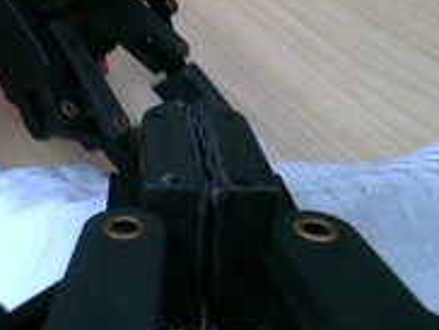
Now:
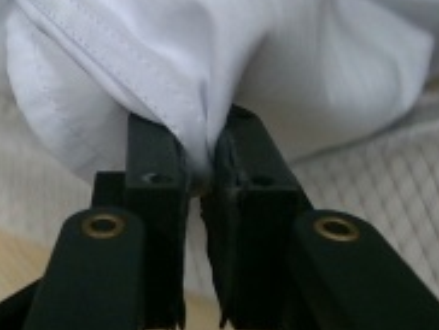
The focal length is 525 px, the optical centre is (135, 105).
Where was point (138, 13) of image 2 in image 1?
hidden
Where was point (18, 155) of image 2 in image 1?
hidden
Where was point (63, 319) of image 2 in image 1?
on the gripper
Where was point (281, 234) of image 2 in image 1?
on the gripper
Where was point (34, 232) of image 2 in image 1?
out of view
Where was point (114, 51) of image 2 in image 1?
hidden
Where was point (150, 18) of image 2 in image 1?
hidden
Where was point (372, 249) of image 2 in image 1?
on the gripper
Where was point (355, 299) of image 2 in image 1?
on the gripper
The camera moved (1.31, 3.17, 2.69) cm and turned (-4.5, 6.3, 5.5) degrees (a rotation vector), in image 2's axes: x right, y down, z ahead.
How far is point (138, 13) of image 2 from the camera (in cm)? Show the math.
In image 1: hidden, so can't triangulate
Depth ≈ 10.5 cm
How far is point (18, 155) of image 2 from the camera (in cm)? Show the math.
In image 1: hidden, so can't triangulate
Depth ≈ 19.6 cm
